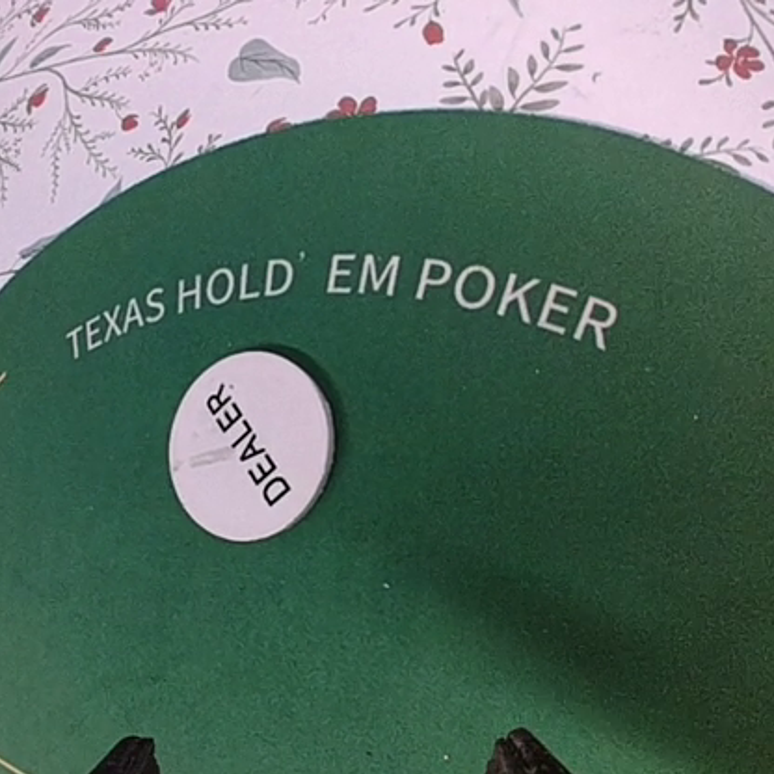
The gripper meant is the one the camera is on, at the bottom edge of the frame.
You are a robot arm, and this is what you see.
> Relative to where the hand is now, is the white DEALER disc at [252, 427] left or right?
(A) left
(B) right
A
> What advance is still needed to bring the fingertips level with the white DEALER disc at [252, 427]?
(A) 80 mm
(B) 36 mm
A
